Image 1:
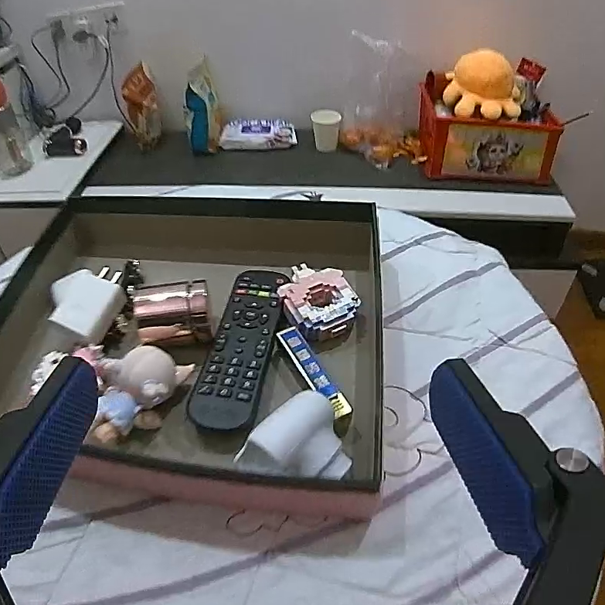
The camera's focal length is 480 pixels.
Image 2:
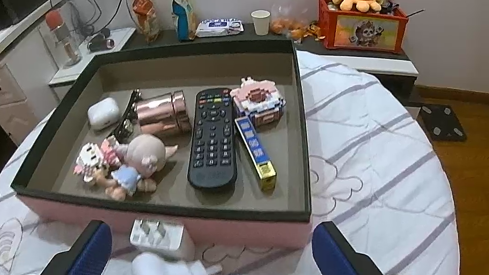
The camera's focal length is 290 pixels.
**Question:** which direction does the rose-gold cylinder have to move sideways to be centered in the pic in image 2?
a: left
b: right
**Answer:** b

